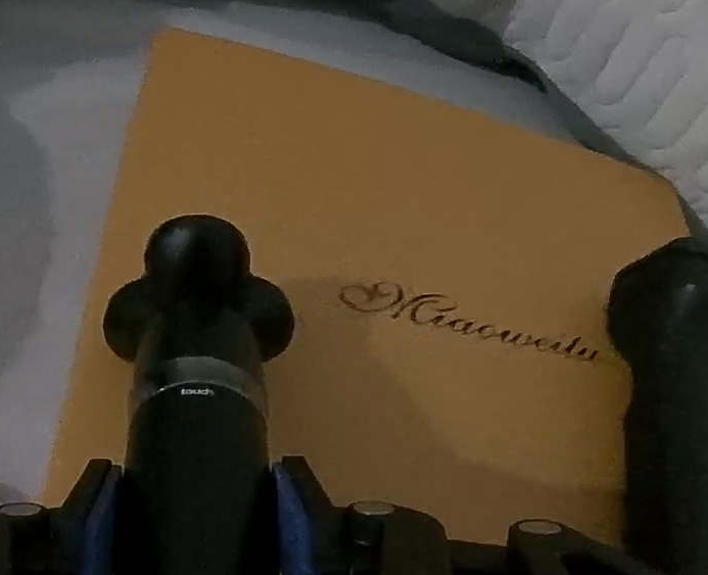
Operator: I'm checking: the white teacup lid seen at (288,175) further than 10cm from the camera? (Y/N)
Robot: White teacup lid not found.
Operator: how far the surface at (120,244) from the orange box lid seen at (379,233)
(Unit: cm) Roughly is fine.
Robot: 10cm.
